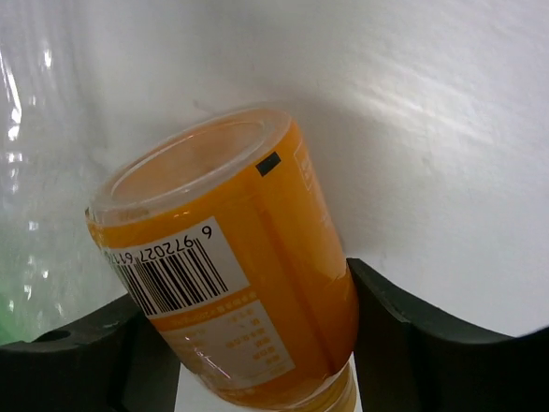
Q1. Give me the range from the camera to the point at (315,264). Use meters.
A1. 0.096

Q2. What distance separates the orange bottle at (240,291) from the camera in meters?
A2. 0.086

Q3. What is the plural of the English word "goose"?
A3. Geese

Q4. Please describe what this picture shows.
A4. An orange bottle with a barcode on its label is held by a black gripper above a pale surface, with something clear and shiny at the left edge.

Q5. Depth estimate for the point at (301,305), please. Use meters.
A5. 0.094

Q6. Is the point at (147,117) nearer the camera than the point at (168,279) is? Return a boolean.
A6. False

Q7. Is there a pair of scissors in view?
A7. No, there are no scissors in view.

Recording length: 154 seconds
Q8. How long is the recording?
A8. 154 seconds

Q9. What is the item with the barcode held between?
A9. Two black gripper fingers

